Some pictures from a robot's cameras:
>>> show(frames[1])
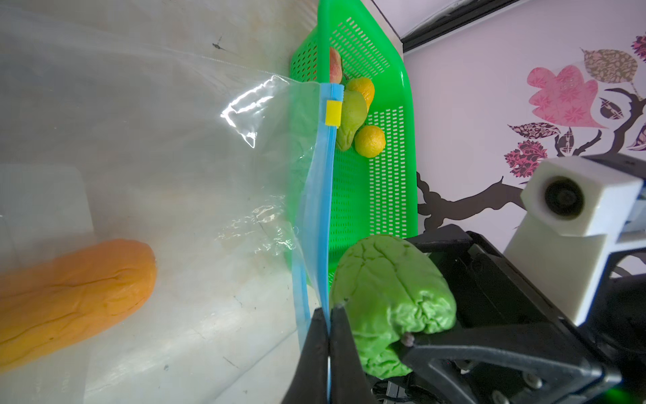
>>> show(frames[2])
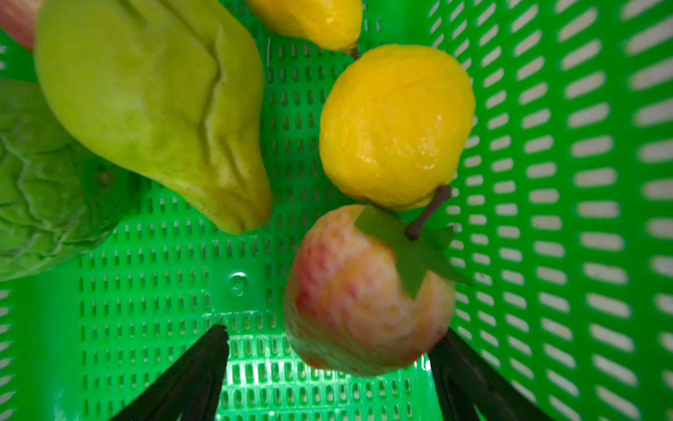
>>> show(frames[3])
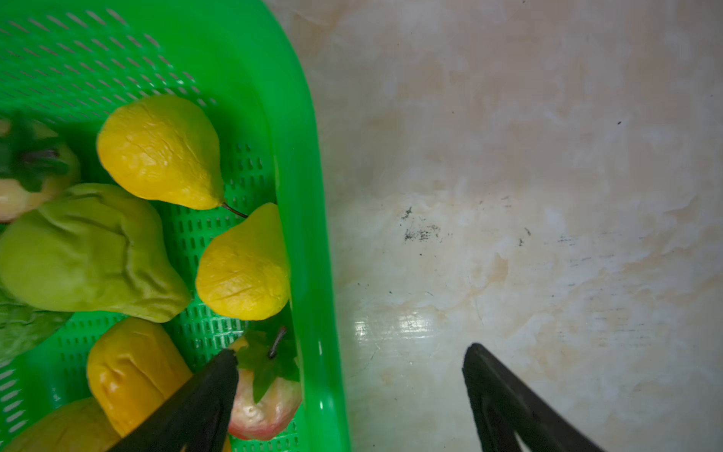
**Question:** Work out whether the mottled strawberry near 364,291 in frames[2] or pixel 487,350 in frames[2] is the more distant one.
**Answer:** Pixel 487,350 in frames[2].

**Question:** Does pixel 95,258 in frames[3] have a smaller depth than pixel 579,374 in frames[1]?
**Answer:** Nope.

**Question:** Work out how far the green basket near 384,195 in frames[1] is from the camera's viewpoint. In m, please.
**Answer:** Approximately 0.438m.

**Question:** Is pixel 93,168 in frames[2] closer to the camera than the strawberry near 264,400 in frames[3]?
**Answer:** Yep.

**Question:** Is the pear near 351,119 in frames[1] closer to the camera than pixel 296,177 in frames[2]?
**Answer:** Nope.

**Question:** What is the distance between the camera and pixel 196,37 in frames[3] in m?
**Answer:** Approximately 0.099m.

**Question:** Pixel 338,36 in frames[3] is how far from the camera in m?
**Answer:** Approximately 0.166m.

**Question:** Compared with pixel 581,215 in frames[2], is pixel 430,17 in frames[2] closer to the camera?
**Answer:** Nope.

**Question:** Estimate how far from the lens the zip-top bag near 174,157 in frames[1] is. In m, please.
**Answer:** Approximately 0.205m.

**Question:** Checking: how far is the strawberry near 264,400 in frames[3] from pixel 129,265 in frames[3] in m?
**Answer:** Approximately 0.101m.

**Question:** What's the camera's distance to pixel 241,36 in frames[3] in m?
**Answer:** Approximately 0.083m.

